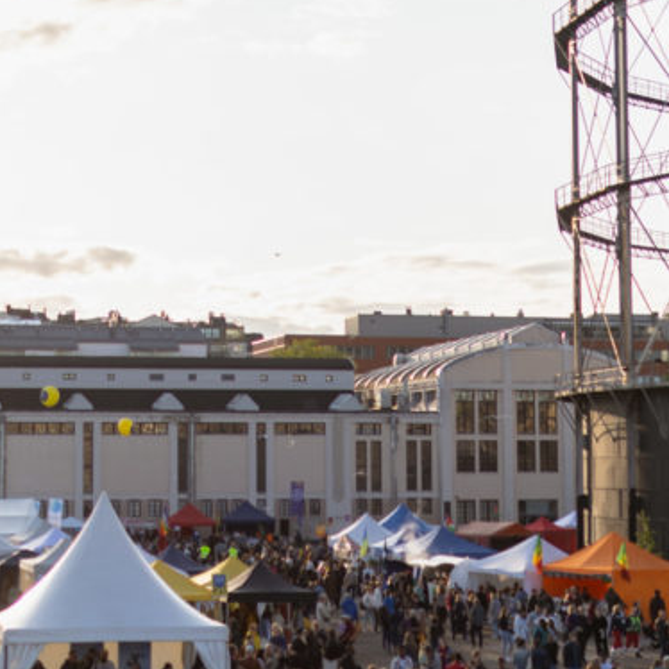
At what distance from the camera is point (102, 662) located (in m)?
25.2

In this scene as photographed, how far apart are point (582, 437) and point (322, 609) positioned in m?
16.0

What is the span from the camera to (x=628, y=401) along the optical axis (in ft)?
169

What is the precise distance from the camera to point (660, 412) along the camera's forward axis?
49.6 meters

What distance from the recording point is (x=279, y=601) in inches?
1297

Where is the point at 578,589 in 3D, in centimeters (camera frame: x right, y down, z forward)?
(576, 602, 3713)

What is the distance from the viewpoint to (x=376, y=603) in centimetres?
4129

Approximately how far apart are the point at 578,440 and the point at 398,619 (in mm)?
23092

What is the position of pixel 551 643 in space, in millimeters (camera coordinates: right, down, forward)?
(4019, 5717, 29118)

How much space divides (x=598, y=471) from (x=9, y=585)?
2121 cm

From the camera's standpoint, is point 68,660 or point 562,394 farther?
point 562,394

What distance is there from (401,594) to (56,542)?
33.5 feet

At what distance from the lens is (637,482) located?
50.7 meters

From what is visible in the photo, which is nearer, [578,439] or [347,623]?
[347,623]

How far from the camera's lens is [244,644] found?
105ft

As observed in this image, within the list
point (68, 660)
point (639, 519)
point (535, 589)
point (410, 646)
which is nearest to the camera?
point (68, 660)

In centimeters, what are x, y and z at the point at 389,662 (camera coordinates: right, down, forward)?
(122, 740, 3526)

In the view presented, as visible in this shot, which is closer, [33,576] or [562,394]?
[33,576]

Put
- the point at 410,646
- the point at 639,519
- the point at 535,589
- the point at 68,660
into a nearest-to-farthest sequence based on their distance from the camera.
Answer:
the point at 68,660 → the point at 410,646 → the point at 535,589 → the point at 639,519

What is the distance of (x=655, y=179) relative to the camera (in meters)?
50.1

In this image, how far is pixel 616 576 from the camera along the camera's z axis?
36150mm

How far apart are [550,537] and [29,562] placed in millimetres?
19875

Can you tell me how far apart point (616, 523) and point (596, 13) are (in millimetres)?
17374
